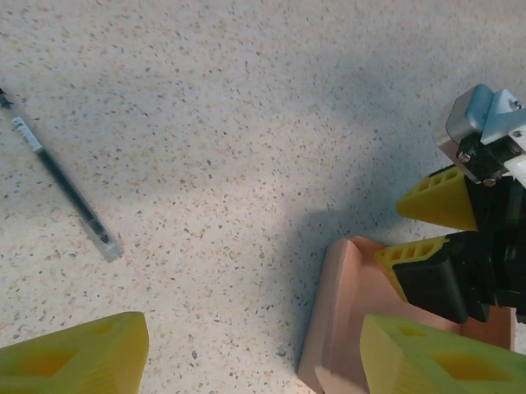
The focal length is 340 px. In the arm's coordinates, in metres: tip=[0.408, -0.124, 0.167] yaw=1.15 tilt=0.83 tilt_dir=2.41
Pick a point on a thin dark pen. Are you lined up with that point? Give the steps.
Thin dark pen: at (54, 173)
Spot straight below the gripper: (183, 318)
Error right in the picture: about -0.094 m
Error up in the picture: about 0.094 m
Picture right, in the arm's axes = (cos(yaw), sin(yaw)) = (cos(1.15), sin(1.15)) = (0.408, 0.913)
Picture up, in the arm's axes = (-sin(yaw), cos(yaw)) = (-0.913, 0.408)
Move = error right * picture right + error up * picture up = -0.094 * (0.408, 0.913) + 0.094 * (-0.913, 0.408) = (-0.124, -0.047) m
Target = tip + move = (0.408, -0.124) + (-0.124, -0.047) = (0.284, -0.171) m
Length of the move = sqrt((-0.124)^2 + (-0.047)^2) = 0.133 m
Lined up (within 0.02 m)? 0.133 >= 0.02, so no
